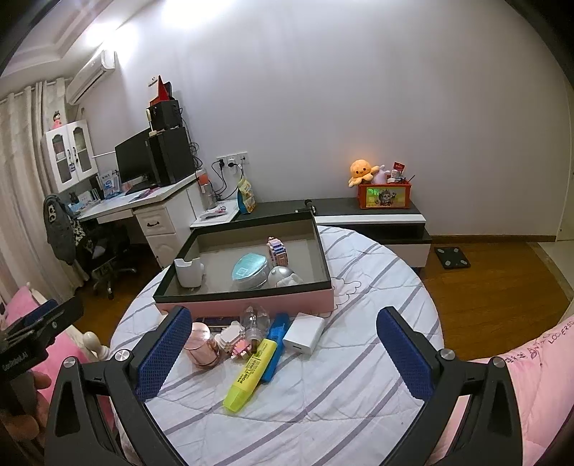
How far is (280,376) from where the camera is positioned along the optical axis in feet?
0.768

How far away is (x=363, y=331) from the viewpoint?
268 millimetres

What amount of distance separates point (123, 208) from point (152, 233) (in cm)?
30.0

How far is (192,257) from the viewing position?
0.466m

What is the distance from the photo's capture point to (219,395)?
217mm

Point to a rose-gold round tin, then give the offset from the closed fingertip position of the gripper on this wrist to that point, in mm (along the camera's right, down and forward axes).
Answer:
(202, 346), offset (-97, 83, 104)

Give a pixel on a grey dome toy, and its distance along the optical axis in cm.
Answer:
[282, 277], 32.6 cm

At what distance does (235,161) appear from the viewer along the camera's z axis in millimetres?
1479

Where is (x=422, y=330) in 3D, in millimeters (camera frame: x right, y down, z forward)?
(190, 116, 242)

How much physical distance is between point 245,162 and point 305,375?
4.866ft

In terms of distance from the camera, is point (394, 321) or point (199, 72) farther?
point (199, 72)

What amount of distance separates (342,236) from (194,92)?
5.047 feet

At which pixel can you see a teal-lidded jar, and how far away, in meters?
[250,270], 0.363 meters

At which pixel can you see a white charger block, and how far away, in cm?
[304,333], 26.5 cm

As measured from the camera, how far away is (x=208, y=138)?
1.421 m

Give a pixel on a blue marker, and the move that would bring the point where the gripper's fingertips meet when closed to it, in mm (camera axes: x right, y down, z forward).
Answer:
(278, 332), offset (-6, 78, 149)

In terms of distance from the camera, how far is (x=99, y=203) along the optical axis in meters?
1.646

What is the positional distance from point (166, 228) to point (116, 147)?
1058 millimetres

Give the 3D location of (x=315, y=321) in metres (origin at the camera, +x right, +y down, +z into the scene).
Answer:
(0.044, 0.100, 0.278)

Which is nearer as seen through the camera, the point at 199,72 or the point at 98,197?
the point at 199,72

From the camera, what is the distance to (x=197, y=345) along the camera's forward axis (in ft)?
0.764

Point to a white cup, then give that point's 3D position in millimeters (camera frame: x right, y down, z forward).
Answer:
(188,272), at (-172, 49, 380)

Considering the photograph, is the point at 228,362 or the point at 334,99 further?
the point at 334,99
